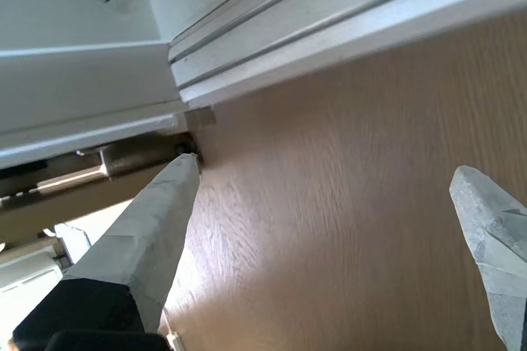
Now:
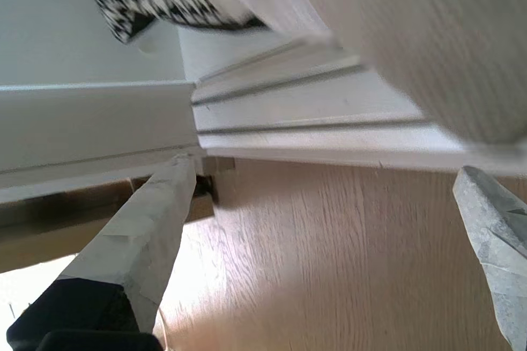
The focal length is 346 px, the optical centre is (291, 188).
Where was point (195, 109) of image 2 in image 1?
[173, 65]
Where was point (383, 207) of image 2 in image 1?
[350, 112]
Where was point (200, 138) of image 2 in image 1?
[182, 93]
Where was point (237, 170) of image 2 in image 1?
[217, 123]
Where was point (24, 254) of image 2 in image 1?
[31, 223]
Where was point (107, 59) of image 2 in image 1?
[87, 23]
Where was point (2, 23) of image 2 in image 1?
out of view
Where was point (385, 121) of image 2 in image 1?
[339, 17]
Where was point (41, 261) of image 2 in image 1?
[47, 229]
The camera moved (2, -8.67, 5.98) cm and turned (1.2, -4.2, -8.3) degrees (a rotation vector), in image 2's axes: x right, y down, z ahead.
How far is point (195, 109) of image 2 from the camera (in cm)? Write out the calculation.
Same point in image 1: (173, 65)
Lens distortion: small
Without the rotation = (173, 65) rotated by (-1.2, 4.2, 8.3) degrees = (219, 62)
Disparity in y = 62 - 109 = -47 px
Pixels from centre = 62 - 188 = -126 px
Depth = (focal length · move down - pixels from centre · move ahead) / disparity = (346 · (-8.67) - (-126) · 5.98) / (-47) = (-2999.82 - (-753.48)) / (-47) = -2246.34 / (-47) = 47.8 cm
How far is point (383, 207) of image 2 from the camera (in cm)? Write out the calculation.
Same point in image 1: (350, 112)
Lens distortion: small
Without the rotation = (350, 112) rotated by (-1.2, 4.2, 8.3) degrees = (386, 130)
Disparity in y = 130 - 207 = -77 px
Pixels from centre = 130 - 188 = -58 px
Depth = (focal length · move down - pixels from centre · move ahead) / disparity = (346 · (-8.67) - (-58) · 5.98) / (-77) = (-2999.82 - (-346.84)) / (-77) = -2652.98 / (-77) = 34.5 cm
